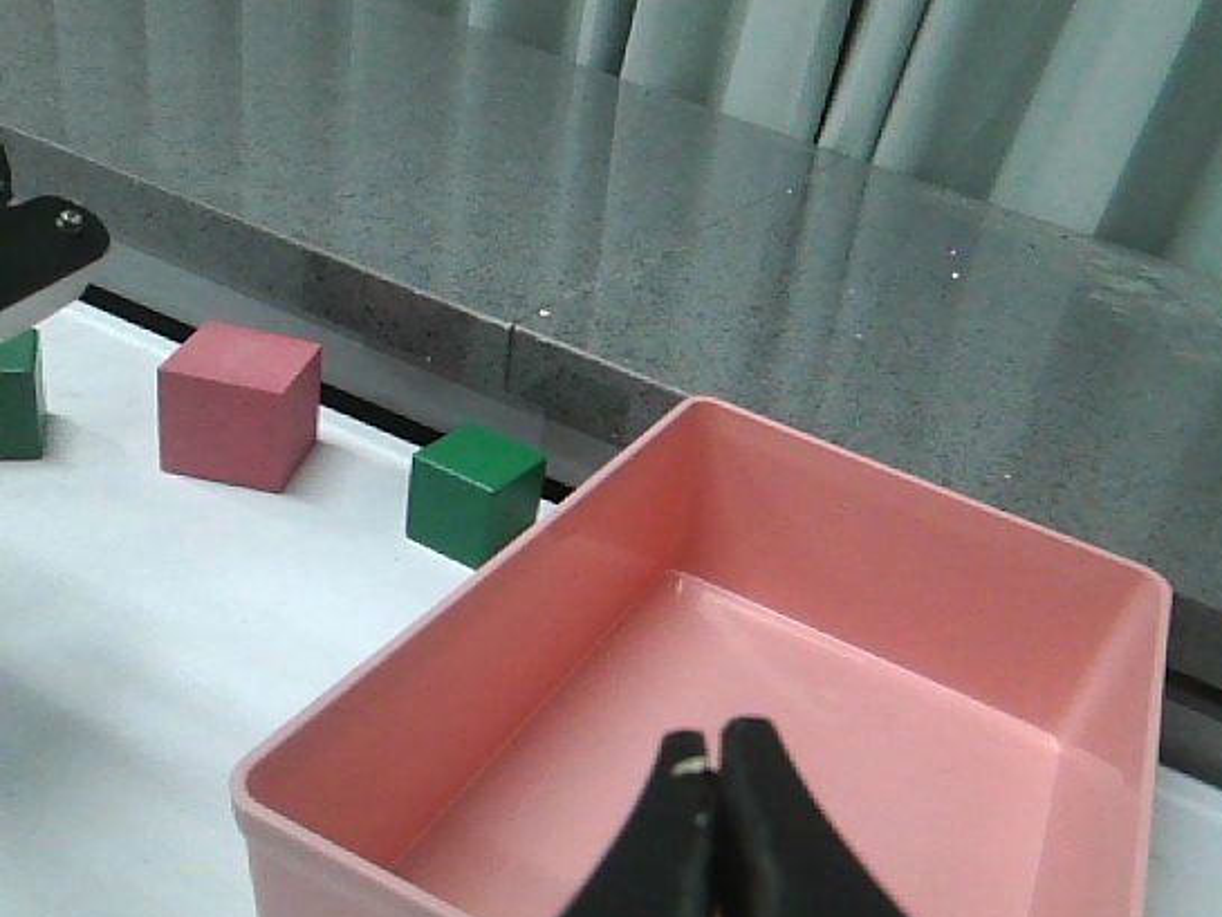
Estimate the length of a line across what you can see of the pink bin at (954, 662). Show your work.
Real size: about 29.7 cm
Edge pixels: (276, 734), (1155, 734)
Apparent size = 1155 - 276 = 879 px
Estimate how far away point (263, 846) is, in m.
0.288
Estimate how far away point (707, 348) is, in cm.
61.5
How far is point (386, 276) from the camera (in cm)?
59.3
